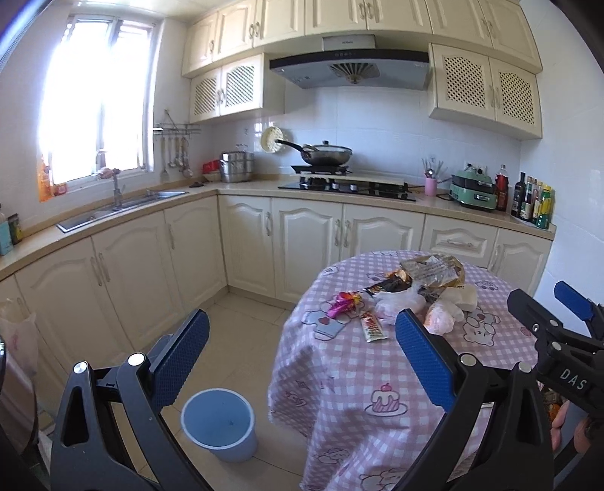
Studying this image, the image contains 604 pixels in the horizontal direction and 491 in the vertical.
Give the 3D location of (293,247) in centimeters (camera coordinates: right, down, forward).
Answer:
(-4.8, 0.9, 132.6)

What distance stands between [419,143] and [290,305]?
140.6 centimetres

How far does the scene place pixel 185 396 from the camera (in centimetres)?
83.2

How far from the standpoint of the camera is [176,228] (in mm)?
1137

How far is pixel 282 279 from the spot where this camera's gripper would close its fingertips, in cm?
132.9

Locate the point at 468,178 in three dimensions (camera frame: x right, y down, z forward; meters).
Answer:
(0.865, -0.352, 0.950)

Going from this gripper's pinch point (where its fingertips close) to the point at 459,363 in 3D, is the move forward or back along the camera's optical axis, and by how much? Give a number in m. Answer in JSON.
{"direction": "back", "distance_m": 0.063}

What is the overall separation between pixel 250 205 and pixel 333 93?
3.383 ft

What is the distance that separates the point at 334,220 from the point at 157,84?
1.701 m

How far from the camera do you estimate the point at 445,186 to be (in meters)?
1.331

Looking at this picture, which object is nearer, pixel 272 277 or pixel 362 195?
pixel 362 195

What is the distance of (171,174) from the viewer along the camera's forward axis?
1607mm

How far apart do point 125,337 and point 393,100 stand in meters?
2.158

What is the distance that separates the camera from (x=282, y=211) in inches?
50.09

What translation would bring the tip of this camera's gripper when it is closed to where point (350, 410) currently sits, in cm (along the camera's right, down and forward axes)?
(6.6, 18.8, 12.4)

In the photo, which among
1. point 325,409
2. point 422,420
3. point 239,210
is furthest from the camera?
point 239,210

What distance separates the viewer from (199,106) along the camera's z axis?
1541 mm

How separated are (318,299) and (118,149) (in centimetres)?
181.8

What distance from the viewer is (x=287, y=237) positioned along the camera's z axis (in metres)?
1.318

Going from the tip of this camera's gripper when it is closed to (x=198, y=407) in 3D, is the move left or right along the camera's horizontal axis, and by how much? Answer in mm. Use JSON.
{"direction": "left", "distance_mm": 365}

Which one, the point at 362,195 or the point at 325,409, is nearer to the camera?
the point at 325,409

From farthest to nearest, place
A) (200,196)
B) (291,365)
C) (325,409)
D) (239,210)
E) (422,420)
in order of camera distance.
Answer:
(239,210) → (200,196) → (291,365) → (325,409) → (422,420)

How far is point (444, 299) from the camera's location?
1.245ft

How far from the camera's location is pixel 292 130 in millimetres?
1656

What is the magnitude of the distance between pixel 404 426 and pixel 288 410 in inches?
15.10

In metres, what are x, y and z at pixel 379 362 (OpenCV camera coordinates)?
(0.112, 0.168, 0.295)

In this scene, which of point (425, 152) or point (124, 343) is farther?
point (425, 152)
